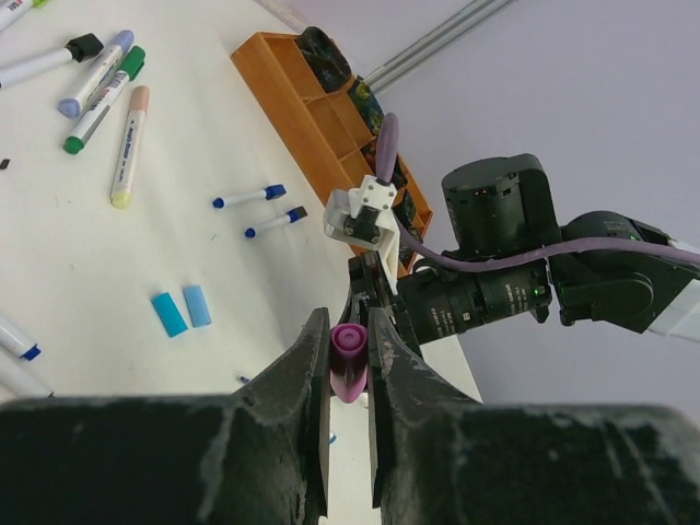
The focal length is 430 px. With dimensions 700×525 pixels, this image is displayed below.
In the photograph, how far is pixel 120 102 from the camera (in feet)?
1.10

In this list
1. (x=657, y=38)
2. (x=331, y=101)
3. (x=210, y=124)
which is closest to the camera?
(x=210, y=124)

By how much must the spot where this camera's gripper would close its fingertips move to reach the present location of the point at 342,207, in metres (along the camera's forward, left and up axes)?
(0.133, 0.007, 0.055)

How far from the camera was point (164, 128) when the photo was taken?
14.43 inches

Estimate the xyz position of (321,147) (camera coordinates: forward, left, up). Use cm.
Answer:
(51.8, 4.3, 13.9)

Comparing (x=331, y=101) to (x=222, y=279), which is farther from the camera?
(x=331, y=101)

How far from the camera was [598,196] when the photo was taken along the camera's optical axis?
2.378 feet

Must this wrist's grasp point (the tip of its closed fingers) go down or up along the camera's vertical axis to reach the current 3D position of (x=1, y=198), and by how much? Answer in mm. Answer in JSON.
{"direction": "up", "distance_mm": 55}

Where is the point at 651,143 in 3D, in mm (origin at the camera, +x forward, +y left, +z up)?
(687, -480, 192)

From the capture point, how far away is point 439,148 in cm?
85.8

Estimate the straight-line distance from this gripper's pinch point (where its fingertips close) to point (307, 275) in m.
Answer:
0.32

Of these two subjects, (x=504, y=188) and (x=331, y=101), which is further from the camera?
(x=331, y=101)

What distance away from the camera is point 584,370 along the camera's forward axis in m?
0.74

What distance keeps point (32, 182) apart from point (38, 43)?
0.379ft

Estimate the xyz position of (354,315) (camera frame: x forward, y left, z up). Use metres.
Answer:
(0.313, 0.001, -0.039)

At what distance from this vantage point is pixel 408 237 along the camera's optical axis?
14.63 inches

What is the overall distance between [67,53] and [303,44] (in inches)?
12.80

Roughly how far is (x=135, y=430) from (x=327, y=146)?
0.51 m

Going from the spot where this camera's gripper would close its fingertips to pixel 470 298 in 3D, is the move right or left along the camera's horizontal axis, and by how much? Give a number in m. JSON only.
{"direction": "right", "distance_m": 0.087}

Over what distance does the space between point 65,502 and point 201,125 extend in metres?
0.43

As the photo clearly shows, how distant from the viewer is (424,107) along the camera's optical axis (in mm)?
869

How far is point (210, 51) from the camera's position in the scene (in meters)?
0.47

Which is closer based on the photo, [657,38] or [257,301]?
[257,301]

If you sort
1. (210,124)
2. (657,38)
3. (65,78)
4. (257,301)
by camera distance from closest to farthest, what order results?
(65,78), (257,301), (210,124), (657,38)

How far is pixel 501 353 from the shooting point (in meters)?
0.81

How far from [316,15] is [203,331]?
1.978 ft

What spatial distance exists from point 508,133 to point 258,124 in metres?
0.50
